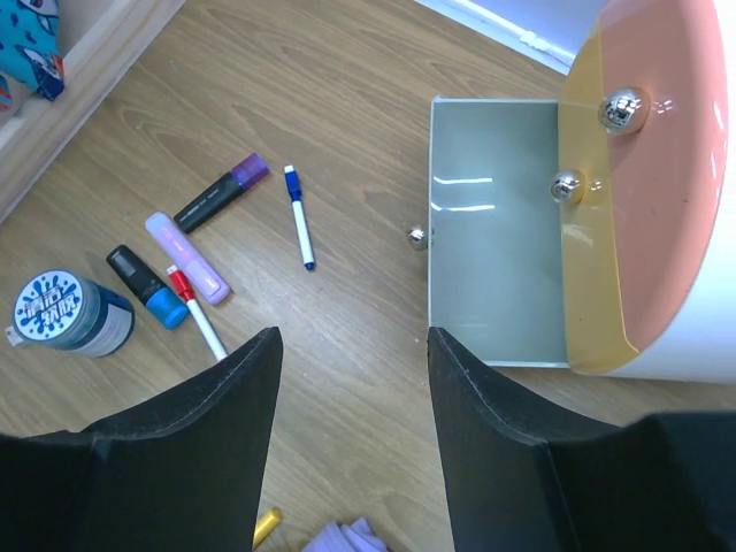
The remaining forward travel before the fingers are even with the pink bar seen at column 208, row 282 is 18.8 centimetres.
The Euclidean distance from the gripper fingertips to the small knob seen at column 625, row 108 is 17.5 centimetres.
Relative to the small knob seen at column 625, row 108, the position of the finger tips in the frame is lower.
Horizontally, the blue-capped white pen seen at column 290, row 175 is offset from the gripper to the left.
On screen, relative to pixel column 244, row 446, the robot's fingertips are higher.
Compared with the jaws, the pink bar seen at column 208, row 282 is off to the left.
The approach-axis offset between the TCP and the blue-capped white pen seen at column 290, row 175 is 29.0 centimetres.
